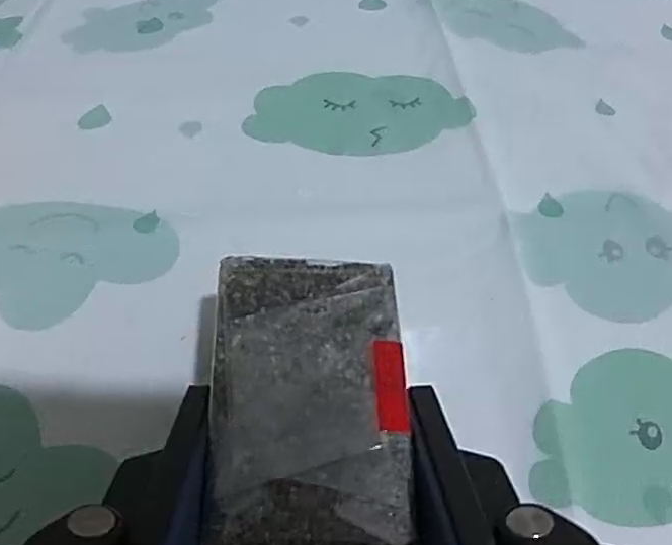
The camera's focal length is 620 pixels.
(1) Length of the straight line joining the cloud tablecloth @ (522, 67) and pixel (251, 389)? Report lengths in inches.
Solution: 6.5 inches
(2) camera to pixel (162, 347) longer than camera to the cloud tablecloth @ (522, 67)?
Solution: nope
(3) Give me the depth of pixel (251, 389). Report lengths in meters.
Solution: 0.105 meters
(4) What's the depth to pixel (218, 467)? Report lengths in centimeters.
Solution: 9.6 centimeters
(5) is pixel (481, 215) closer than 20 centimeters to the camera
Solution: yep
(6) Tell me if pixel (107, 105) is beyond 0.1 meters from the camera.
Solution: yep
